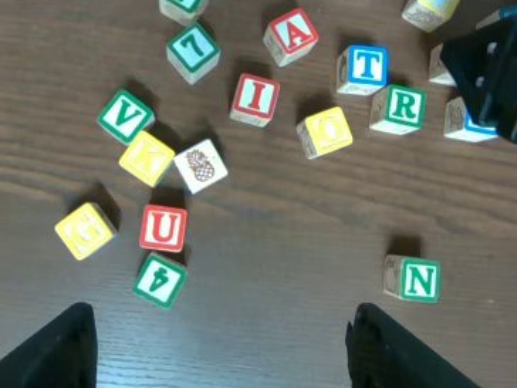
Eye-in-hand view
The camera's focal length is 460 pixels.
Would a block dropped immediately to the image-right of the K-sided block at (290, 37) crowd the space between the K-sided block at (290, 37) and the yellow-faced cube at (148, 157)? No.
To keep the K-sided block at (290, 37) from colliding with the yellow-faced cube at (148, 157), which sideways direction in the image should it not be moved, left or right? Left.
